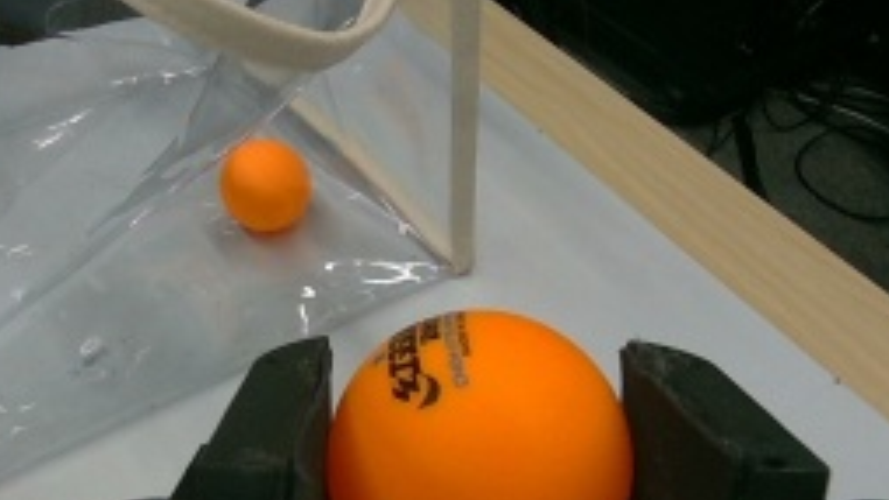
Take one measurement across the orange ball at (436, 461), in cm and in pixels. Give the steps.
Real size ≈ 3.5 cm
Endpoints: (330, 461), (631, 461)
Apparent size = 631 - 330 = 301 px
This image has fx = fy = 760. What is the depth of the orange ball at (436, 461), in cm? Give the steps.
Depth = focal length * real size / apparent size = 760 * 3.5 / 301 = 8.8 cm
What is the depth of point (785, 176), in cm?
149.5
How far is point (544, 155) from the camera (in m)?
0.410
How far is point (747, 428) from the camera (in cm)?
7.7
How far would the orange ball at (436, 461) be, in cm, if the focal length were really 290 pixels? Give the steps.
Depth = focal length * real size / apparent size = 290 * 3.5 / 301 = 3.4 cm
